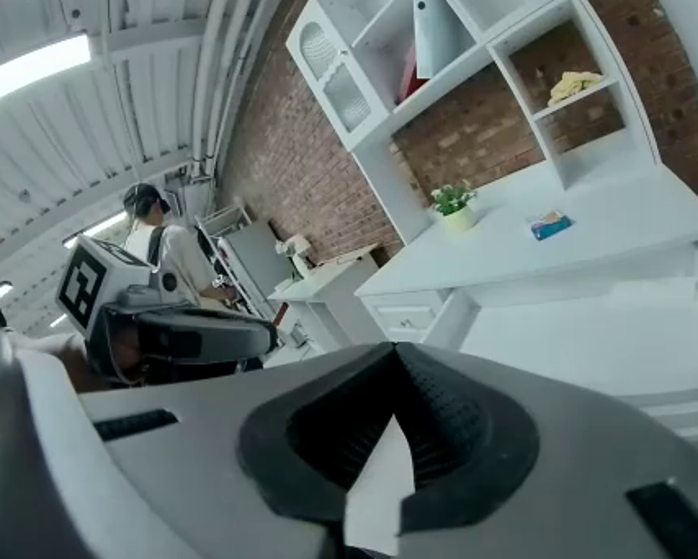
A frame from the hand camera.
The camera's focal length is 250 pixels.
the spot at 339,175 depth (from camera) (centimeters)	165.6
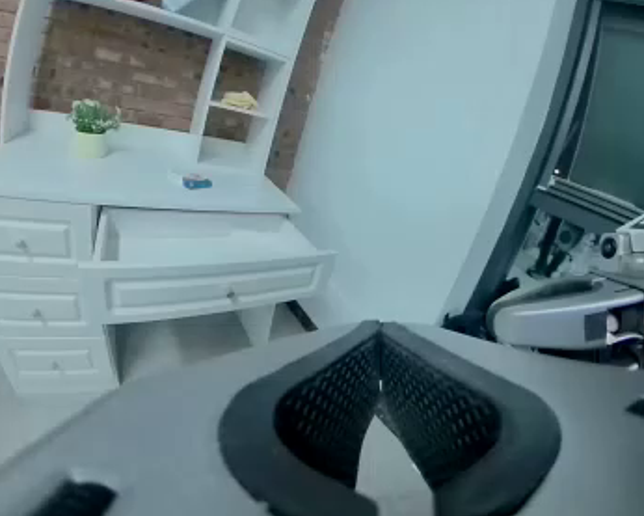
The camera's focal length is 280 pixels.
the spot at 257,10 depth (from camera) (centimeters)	95.9
